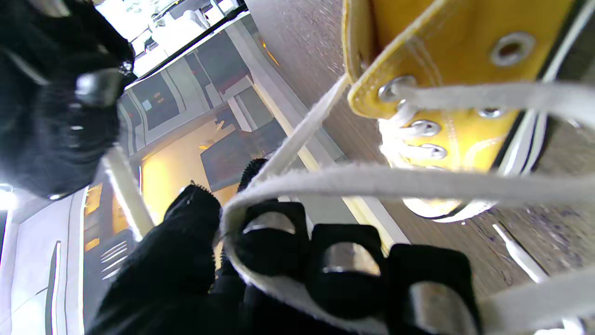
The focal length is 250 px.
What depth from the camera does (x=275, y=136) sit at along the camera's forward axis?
26.69 inches

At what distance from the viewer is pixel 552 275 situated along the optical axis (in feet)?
0.512

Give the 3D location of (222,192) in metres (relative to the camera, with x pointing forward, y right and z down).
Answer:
(0.650, -0.169, 0.030)

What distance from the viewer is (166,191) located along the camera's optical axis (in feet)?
2.283

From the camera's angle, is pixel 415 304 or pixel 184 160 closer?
pixel 415 304

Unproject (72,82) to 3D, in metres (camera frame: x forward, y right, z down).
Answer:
(0.110, -0.095, -0.043)

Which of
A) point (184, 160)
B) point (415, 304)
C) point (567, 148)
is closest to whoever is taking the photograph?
point (415, 304)

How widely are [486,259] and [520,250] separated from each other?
57mm

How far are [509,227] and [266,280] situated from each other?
0.184 m

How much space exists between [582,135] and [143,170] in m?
0.842

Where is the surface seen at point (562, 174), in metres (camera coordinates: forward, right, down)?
(0.116, 0.128, -0.003)

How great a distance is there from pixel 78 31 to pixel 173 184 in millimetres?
632

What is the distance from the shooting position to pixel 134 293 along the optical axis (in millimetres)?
78

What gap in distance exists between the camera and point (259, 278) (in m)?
0.089

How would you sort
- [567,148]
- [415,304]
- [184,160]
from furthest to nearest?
1. [184,160]
2. [567,148]
3. [415,304]

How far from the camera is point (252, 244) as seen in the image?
0.091 m

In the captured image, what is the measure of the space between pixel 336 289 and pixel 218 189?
61.1 centimetres

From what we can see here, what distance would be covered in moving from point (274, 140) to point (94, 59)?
56.7 centimetres

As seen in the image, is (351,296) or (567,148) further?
(567,148)

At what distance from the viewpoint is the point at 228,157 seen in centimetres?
69.0

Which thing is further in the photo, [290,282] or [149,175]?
[149,175]

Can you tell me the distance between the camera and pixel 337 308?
0.260 feet

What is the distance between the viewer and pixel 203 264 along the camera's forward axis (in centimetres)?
9.4
